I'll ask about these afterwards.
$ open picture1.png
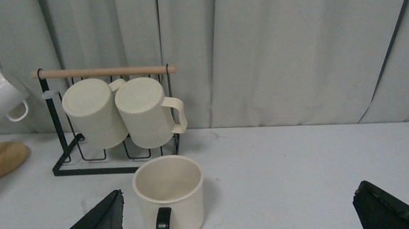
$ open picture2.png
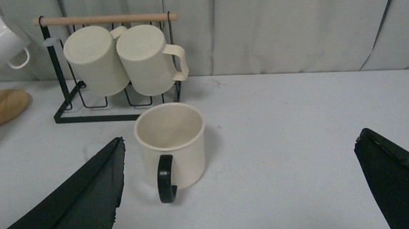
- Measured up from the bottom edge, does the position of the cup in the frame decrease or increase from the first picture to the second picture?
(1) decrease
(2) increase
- 2
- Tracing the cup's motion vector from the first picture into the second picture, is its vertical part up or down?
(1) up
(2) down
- 1
